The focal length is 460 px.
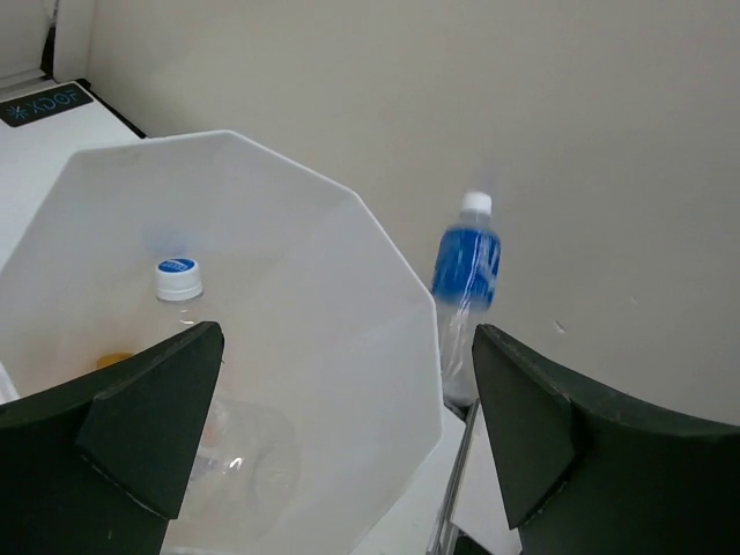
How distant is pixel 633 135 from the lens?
1.358 ft

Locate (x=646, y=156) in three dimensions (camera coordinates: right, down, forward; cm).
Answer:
(26.6, -11.7, 41.9)

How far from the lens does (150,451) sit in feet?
0.337

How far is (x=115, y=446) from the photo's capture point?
0.290 feet

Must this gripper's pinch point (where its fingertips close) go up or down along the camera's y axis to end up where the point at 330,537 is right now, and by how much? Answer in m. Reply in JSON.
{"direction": "down", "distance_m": 0.099}

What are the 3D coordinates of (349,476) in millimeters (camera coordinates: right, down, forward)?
(-7, 115, 266)

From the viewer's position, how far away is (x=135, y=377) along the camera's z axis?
3.81 inches

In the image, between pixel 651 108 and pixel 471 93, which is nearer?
pixel 651 108

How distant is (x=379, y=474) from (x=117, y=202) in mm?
199

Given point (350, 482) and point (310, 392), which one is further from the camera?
point (310, 392)

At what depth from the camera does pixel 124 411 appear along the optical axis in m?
0.092

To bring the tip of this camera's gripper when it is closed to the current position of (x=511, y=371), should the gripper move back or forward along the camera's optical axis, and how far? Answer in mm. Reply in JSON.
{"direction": "back", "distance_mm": 39}

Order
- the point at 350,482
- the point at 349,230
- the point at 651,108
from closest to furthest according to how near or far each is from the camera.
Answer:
the point at 350,482
the point at 349,230
the point at 651,108

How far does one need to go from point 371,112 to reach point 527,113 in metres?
0.166

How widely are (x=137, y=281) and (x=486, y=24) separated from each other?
14.59 inches

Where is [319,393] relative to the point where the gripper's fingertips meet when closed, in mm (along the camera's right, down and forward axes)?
(-26, 69, 198)

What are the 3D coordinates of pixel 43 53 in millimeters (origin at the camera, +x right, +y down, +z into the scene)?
(-390, -280, 551)

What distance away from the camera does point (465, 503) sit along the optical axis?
0.574 meters

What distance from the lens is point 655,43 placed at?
0.369 m

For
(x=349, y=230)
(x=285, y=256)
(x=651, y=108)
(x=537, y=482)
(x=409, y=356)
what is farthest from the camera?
(x=651, y=108)

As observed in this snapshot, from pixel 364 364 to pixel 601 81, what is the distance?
1.076 ft

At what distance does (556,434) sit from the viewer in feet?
0.277

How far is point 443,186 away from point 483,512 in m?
0.418

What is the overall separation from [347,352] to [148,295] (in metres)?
0.145

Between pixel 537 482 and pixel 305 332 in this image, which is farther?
pixel 305 332

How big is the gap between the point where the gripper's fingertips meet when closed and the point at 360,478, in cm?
14.0

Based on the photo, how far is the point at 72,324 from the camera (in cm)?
24.8
